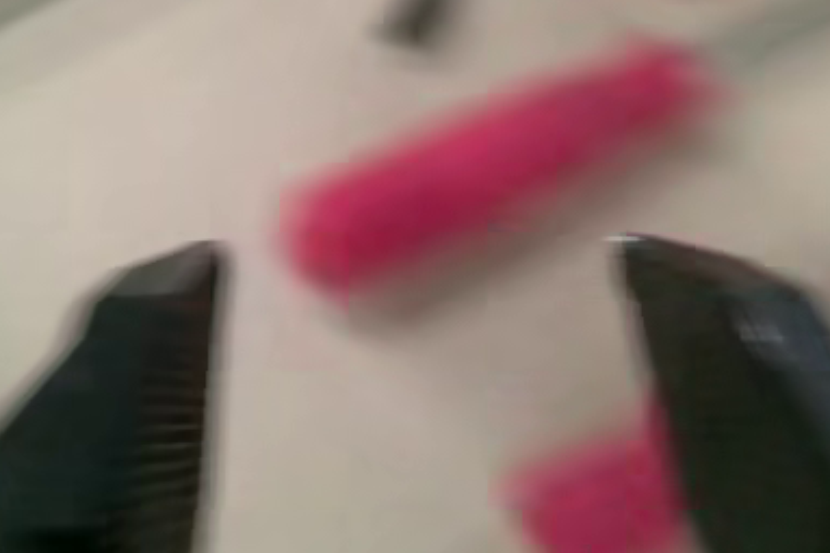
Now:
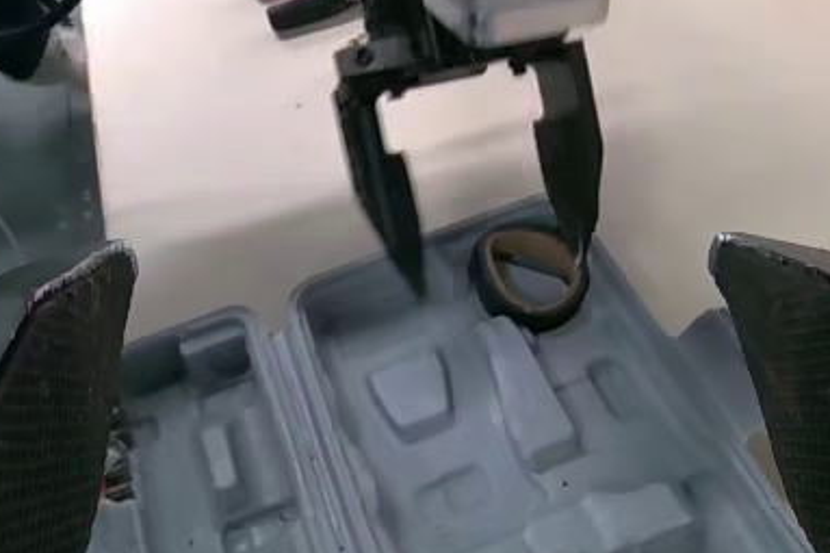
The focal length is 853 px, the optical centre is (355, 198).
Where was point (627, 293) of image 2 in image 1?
out of view
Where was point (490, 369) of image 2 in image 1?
out of view
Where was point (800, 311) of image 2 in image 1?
on the gripper
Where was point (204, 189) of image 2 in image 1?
out of view
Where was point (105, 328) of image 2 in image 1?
on the gripper
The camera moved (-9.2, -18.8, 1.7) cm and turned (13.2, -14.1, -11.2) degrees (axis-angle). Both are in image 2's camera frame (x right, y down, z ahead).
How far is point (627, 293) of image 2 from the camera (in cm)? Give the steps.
Match in image 1: out of view, so can't triangulate
Depth by eye: about 30.7 cm
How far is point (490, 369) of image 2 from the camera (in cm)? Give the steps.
Match in image 1: out of view, so can't triangulate
Depth by eye: about 30.8 cm
